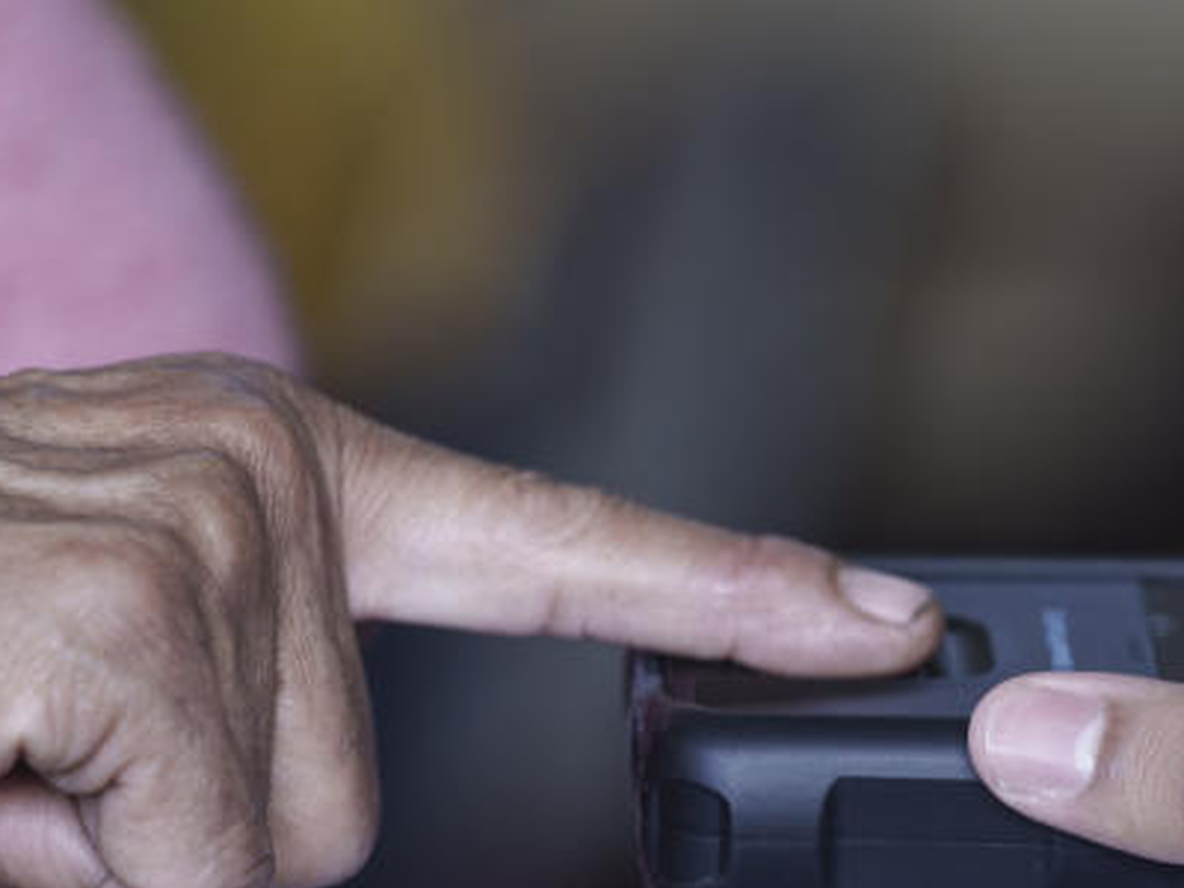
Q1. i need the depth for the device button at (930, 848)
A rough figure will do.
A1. 439 mm

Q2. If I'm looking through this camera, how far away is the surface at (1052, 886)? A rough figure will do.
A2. 444 mm

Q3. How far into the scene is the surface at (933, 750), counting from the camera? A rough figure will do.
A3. 438 mm

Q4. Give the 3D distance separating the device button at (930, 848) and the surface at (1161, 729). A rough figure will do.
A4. 32 mm

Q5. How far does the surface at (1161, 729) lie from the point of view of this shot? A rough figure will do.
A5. 436 mm

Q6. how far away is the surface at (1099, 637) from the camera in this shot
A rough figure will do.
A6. 479 mm

